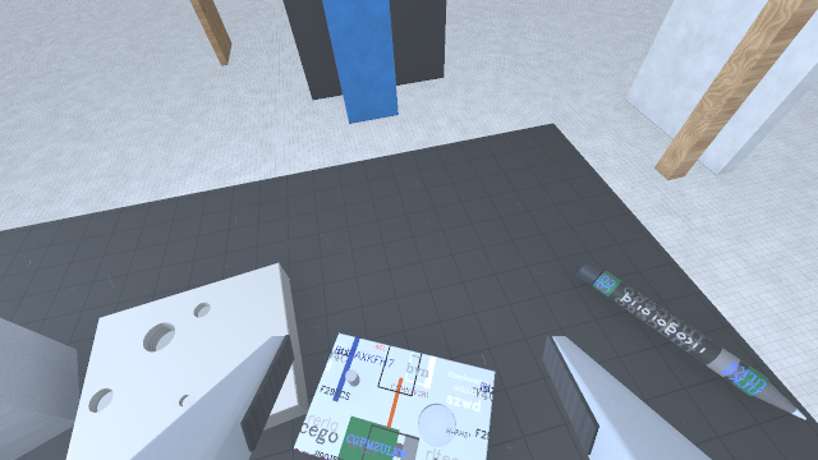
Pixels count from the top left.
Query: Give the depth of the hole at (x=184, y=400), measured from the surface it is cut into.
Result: 3 millimeters
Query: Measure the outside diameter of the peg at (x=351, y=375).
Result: 6 millimeters
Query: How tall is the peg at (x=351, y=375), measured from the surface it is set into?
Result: 11 millimeters
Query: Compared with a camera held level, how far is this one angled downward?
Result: 52 deg
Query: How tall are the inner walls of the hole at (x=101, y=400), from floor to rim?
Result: 6 millimeters
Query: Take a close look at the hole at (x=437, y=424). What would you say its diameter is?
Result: 20 millimeters
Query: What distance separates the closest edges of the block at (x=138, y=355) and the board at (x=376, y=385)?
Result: 5 millimeters
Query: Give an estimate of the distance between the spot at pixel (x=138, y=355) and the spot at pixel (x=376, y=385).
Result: 148 millimeters
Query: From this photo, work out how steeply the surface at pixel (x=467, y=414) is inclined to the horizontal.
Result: 0 deg
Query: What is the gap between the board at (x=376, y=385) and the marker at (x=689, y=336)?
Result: 101 millimeters
